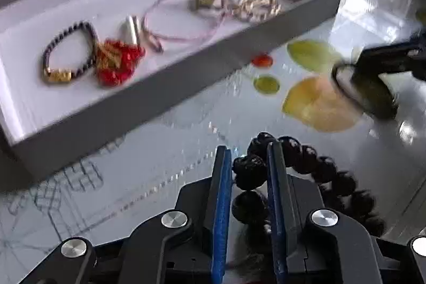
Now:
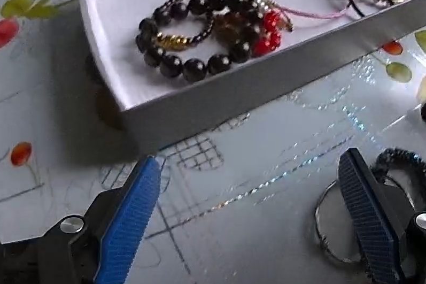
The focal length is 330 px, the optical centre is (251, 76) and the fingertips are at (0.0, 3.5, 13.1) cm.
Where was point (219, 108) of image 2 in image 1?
[95, 134]
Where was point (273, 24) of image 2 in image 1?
[143, 52]
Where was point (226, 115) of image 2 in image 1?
[103, 139]
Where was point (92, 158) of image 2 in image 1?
out of view
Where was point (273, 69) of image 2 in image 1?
[140, 94]
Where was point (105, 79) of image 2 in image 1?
out of view
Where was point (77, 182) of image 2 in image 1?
out of view
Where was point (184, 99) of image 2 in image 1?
[62, 128]
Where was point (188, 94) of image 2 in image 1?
[65, 123]
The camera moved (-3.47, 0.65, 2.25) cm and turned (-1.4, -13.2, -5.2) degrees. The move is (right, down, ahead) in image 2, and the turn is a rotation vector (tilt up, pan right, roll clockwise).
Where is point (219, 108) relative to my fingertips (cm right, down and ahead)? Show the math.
In image 1: (95, 134)
Lens distortion: too large to triangulate
Depth ~ 16.8 cm
Right of the camera = (x - centre x) * depth / focal length = (219 - 251) * 16.8 / 330 = -1.6 cm
Down from the camera = (y - centre y) * depth / focal length = (108 - 76) * 16.8 / 330 = 1.6 cm
From the fingertips = (right, down, depth) - fingertips = (-1.6, 1.6, 16.8) - (0.0, 3.5, 13.1) = (-1.6, -1.9, 3.7) cm
Would closing now pinch that exact spot? no
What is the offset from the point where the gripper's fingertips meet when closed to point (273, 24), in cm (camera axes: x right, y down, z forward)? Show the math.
In image 1: (143, 52)
Lens distortion: too large to triangulate
Depth ~ 21.7 cm
Right of the camera = (x - centre x) * depth / focal length = (273 - 251) * 21.7 / 330 = 1.4 cm
Down from the camera = (y - centre y) * depth / focal length = (24 - 76) * 21.7 / 330 = -3.4 cm
From the fingertips = (right, down, depth) - fingertips = (1.4, -3.4, 21.7) - (0.0, 3.5, 13.1) = (1.4, -6.9, 8.6) cm
Would closing now pinch that exact spot? no
